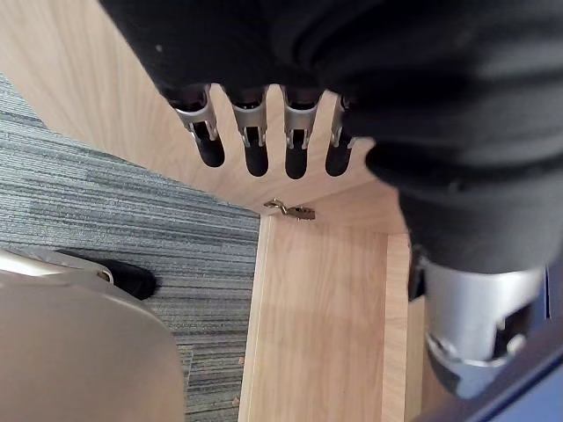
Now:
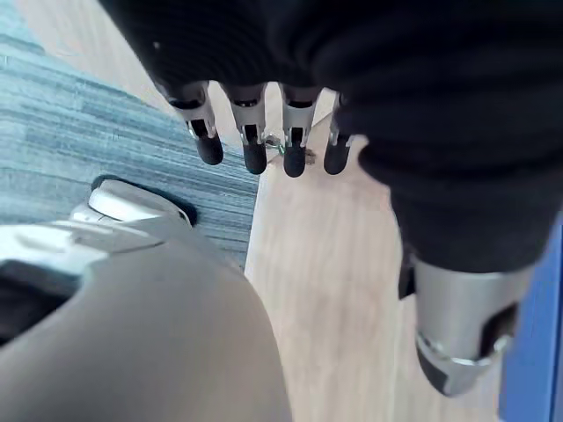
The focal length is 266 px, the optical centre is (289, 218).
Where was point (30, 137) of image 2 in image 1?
[34, 209]
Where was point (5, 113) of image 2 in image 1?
[8, 188]
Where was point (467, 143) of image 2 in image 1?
on the gripper
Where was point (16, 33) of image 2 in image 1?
[15, 108]
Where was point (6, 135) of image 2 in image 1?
[10, 210]
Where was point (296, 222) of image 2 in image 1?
[298, 268]
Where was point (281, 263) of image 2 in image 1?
[286, 309]
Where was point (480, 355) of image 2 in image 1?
on the gripper
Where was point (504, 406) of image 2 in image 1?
out of view
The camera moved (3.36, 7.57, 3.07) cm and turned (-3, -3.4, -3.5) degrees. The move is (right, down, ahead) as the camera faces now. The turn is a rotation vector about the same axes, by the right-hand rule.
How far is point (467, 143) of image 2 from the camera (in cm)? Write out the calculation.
Match in image 1: it moves with the camera, so can't triangulate
Depth by eye ≈ 4.0 cm
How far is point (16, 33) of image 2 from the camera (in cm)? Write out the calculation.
Match in image 1: (15, 108)
Lens distortion: too large to triangulate
Depth by eye ≈ 45.6 cm
